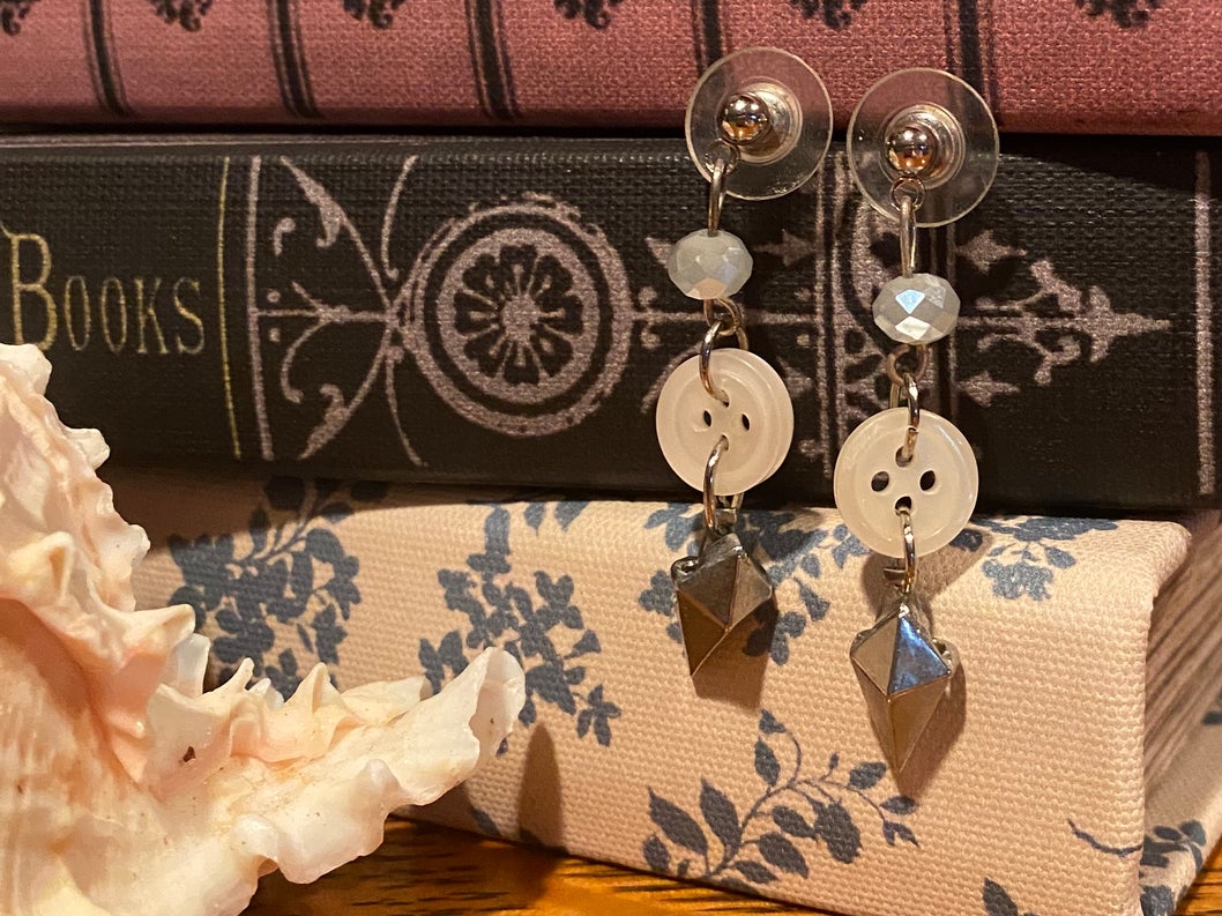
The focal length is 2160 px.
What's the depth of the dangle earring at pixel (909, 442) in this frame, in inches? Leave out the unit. 6.3
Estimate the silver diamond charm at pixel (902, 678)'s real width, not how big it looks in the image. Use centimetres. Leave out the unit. 0.7
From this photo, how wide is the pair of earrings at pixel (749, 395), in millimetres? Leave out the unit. 21
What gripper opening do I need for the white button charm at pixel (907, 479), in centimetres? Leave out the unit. 1.1
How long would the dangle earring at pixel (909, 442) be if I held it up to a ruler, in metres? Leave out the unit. 0.052
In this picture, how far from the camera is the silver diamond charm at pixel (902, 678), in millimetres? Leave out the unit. 157
